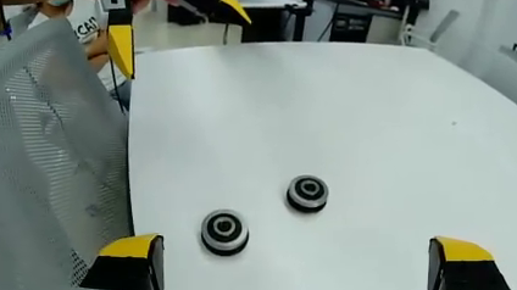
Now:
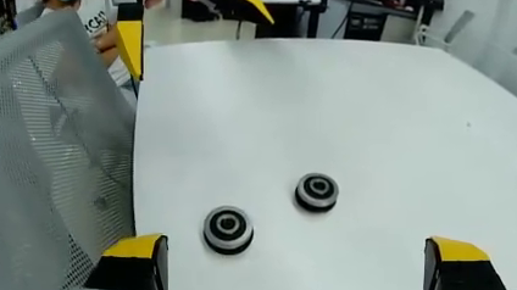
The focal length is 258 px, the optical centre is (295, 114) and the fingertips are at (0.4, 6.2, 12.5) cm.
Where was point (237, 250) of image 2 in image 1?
[233, 251]
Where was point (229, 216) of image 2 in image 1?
[226, 219]
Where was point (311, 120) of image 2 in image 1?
[299, 123]
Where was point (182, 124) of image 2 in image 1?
[174, 130]
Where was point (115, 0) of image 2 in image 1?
[105, 6]
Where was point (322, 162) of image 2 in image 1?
[312, 164]
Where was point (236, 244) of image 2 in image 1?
[232, 246]
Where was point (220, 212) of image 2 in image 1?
[216, 215]
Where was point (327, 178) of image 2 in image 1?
[317, 180]
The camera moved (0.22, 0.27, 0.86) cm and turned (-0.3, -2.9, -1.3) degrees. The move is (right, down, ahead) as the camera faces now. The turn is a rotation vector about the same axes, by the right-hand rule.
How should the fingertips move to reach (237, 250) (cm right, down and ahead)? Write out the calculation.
In image 1: (233, 251)
Lens distortion: too large to triangulate
Depth by eye ≈ 18.9 cm
Right of the camera ≈ -4.9 cm
Down from the camera ≈ 11.3 cm
Offset = (right, down, depth) − fingertips = (-4.9, 11.3, 18.9) − (0.4, 6.2, 12.5) = (-5.3, 5.1, 6.4) cm
Would the fingertips close on that exact spot? no
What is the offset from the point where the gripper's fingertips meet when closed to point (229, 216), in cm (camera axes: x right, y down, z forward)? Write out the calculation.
In image 1: (226, 219)
Lens distortion: too large to triangulate
Depth by eye ≈ 20.6 cm
Right of the camera ≈ -5.7 cm
Down from the camera ≈ 8.8 cm
Offset = (right, down, depth) − fingertips = (-5.7, 8.8, 20.6) − (0.4, 6.2, 12.5) = (-6.1, 2.6, 8.1) cm
Would the fingertips close on that exact spot? no
